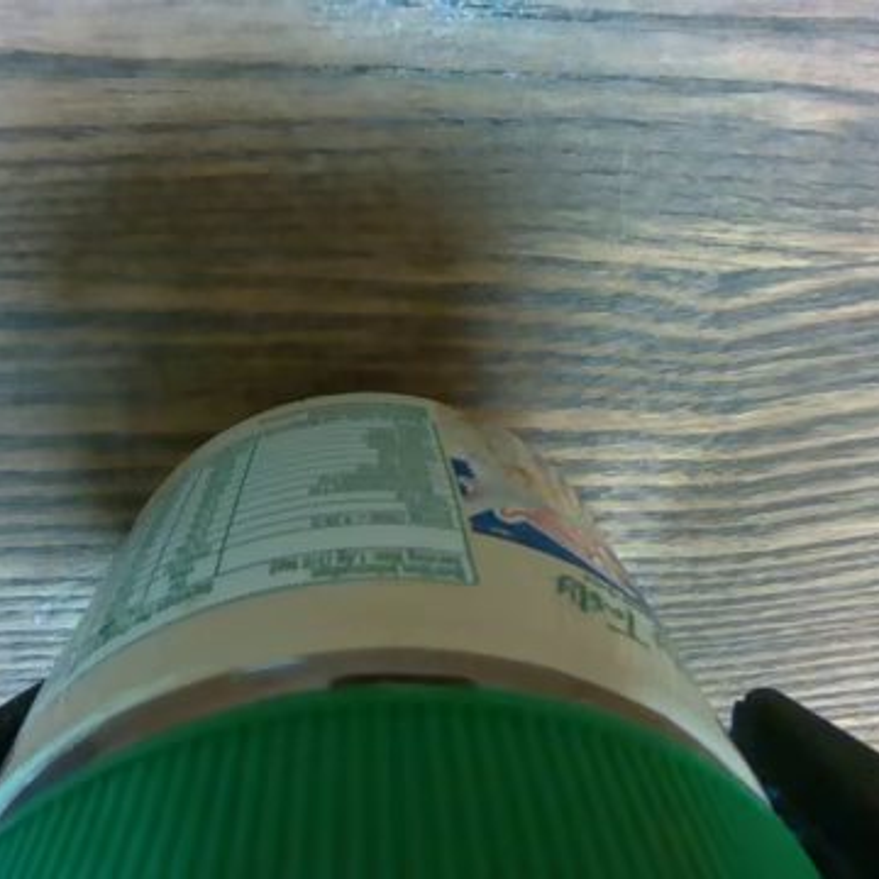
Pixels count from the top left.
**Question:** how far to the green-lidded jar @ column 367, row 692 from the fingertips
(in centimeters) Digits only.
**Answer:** 4.7

